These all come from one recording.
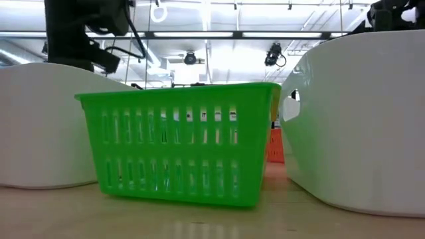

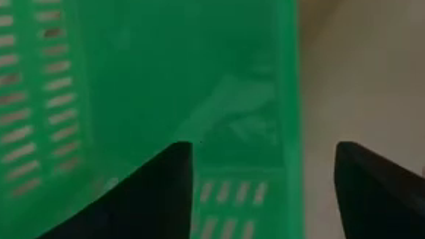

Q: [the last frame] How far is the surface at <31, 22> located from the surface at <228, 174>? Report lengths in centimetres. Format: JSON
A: {"estimate_cm": 9.8}
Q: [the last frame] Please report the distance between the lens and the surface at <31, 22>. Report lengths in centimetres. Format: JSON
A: {"estimate_cm": 17.8}
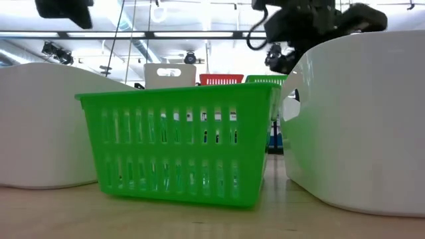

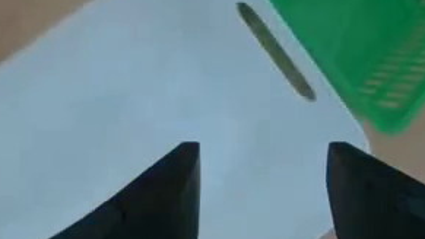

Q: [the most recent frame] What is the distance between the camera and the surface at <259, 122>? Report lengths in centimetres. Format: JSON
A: {"estimate_cm": 28.5}
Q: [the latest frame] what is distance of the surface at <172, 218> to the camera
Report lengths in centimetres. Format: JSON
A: {"estimate_cm": 7.5}
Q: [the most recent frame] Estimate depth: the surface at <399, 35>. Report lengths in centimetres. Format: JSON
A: {"estimate_cm": 30.5}
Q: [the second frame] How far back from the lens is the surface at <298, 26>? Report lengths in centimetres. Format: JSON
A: {"estimate_cm": 17.6}
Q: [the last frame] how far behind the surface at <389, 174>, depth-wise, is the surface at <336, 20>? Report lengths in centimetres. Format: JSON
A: {"estimate_cm": 20.8}
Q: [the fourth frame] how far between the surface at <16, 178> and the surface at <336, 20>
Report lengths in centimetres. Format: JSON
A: {"estimate_cm": 20.7}
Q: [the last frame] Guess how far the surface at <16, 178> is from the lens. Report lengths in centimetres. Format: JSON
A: {"estimate_cm": 25.2}
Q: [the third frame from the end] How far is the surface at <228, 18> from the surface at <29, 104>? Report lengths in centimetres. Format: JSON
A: {"estimate_cm": 8.2}
